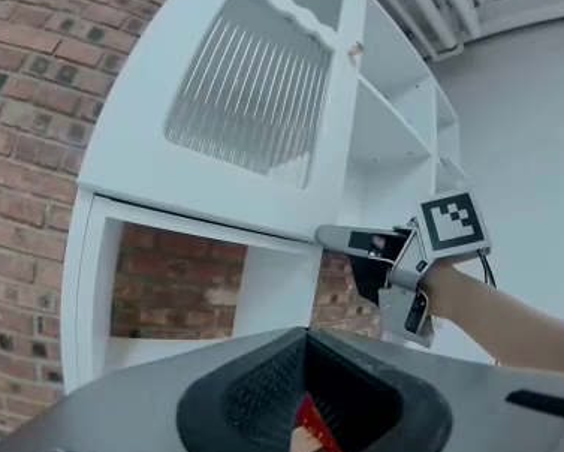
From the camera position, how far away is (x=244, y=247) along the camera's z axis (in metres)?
0.582

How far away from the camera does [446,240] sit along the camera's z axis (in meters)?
0.180

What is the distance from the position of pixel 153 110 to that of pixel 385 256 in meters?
0.282

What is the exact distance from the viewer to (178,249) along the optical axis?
49.3 centimetres

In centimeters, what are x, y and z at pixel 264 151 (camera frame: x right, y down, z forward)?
(-2.1, -8.6, 25.3)

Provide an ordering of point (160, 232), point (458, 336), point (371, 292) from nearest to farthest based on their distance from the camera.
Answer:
point (371, 292), point (160, 232), point (458, 336)

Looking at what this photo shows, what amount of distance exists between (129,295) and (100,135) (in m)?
0.400

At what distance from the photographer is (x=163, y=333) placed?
47.6 centimetres

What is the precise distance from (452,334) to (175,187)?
1.134 m

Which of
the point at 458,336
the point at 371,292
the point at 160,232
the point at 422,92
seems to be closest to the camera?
the point at 371,292

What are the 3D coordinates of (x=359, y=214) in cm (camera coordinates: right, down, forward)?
(26.0, -3.7, 72.4)

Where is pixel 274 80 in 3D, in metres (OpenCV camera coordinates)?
(-0.012, -0.185, 0.255)

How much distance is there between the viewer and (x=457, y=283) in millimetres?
195

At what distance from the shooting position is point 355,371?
0.235ft

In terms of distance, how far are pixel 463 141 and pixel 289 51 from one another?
1.199m

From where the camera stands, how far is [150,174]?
0.187 metres

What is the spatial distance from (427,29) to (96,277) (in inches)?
65.42

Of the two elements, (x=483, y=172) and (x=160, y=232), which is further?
(x=483, y=172)

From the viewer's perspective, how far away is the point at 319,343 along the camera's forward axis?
0.094 meters

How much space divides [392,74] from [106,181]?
851 millimetres

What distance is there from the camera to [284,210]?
0.267 m

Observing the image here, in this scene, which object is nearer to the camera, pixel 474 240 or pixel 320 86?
pixel 474 240
